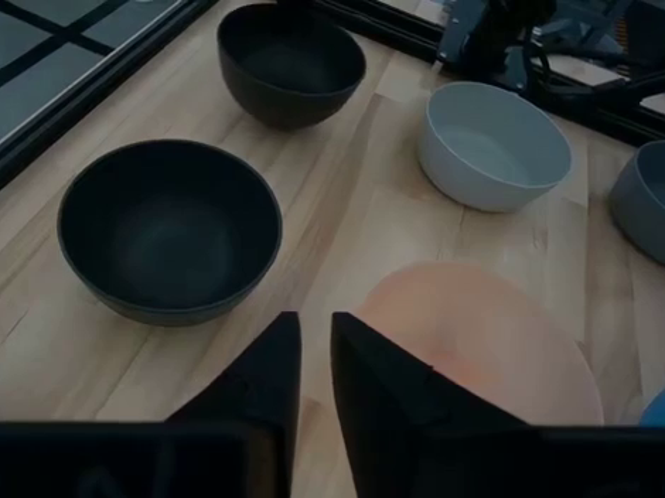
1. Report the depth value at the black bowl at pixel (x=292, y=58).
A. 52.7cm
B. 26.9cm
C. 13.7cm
A
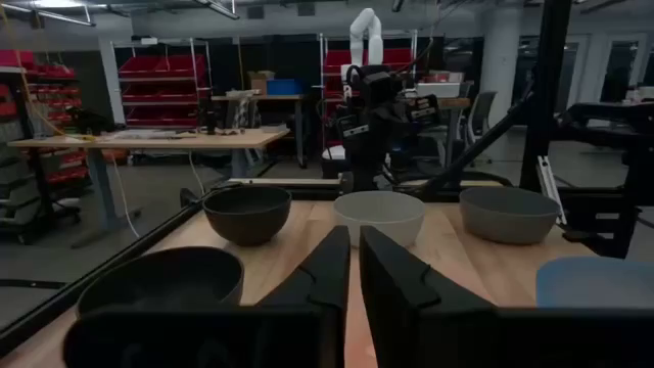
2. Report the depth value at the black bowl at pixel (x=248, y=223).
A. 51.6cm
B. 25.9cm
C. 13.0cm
A
